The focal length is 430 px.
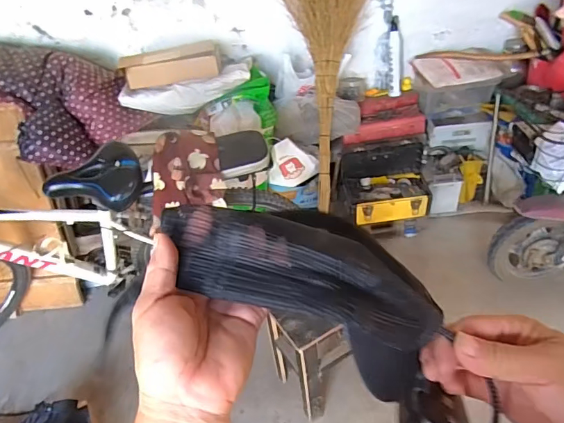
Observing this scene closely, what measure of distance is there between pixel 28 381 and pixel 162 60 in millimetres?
1288

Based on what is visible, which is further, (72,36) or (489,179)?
(489,179)

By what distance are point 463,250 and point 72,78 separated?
1696mm

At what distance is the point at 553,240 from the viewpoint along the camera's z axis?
154.8cm

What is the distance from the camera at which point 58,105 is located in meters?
1.548

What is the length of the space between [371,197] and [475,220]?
63.7cm

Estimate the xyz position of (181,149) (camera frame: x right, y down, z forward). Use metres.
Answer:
(-0.270, -0.168, 1.166)

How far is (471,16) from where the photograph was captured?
1957 mm

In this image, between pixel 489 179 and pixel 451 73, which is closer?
pixel 451 73

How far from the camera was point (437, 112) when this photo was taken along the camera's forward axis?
1.937 m

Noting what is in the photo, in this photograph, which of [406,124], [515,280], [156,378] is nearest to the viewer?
[156,378]

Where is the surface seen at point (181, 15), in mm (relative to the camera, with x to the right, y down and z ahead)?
(-407, -792, 1753)

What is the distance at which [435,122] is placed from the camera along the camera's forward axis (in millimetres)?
1971

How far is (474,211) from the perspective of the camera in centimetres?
209.5

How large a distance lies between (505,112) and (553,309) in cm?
85.5

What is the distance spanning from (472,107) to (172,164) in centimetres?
157.4

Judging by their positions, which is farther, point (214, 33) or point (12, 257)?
point (214, 33)

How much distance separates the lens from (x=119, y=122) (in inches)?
63.97

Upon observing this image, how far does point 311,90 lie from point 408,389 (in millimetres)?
1651

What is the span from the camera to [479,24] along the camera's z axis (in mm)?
1978

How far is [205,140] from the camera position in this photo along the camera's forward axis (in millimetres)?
1197

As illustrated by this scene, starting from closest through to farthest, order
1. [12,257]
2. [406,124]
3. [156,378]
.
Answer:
[156,378] < [12,257] < [406,124]

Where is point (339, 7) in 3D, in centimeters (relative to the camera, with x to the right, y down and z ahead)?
(22.4, -78.8, 167.1)
